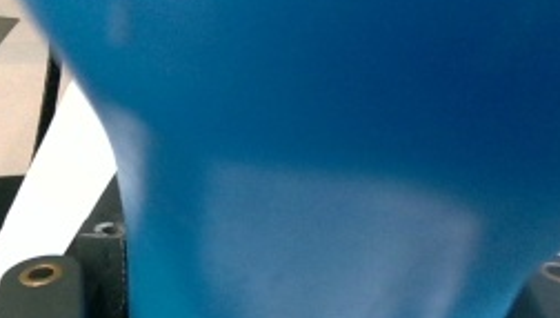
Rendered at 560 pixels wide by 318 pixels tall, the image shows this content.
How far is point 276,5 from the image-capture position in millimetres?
40

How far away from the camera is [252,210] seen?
0.176 feet

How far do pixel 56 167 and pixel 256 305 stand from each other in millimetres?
209

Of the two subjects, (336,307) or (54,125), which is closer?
(336,307)

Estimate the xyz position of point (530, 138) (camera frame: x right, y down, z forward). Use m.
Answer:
(0.023, -0.002, 0.048)

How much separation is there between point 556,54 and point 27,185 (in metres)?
0.238

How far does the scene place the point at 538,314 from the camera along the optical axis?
0.070m

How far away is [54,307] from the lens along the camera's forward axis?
0.211ft

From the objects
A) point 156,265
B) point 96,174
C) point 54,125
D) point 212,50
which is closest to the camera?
point 212,50

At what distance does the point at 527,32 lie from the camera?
0.041 m

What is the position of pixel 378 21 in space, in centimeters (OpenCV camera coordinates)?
(0.8, -1.1, 4.1)

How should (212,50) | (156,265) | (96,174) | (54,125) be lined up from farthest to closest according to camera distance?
1. (54,125)
2. (96,174)
3. (156,265)
4. (212,50)

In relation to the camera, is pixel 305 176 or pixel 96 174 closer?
pixel 305 176

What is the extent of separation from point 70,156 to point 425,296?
224 mm

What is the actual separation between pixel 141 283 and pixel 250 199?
0.027 meters

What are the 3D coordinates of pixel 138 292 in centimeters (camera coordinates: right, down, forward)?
(-2.1, 2.0, 7.0)

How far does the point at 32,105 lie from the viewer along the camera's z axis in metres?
1.315

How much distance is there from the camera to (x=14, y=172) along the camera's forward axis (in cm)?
112.0

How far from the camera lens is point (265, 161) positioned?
0.162ft

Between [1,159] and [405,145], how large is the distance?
1.311m

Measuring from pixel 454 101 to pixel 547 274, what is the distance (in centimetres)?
4.7

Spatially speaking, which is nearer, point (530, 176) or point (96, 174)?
point (530, 176)

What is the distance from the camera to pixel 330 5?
0.040 metres
